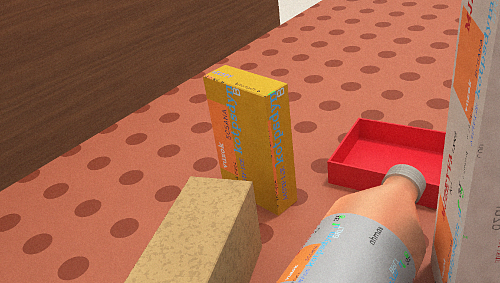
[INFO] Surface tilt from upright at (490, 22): 0 degrees
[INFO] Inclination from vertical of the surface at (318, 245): 65 degrees
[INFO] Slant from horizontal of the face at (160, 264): 0 degrees
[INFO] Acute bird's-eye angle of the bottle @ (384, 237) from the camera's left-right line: 57 degrees
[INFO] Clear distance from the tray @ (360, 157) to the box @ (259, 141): 3.6 cm
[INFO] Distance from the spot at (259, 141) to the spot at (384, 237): 12.9 cm
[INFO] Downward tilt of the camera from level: 32 degrees
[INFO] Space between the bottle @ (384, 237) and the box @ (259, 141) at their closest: 5.9 cm
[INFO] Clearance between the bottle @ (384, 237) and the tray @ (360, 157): 1.5 cm
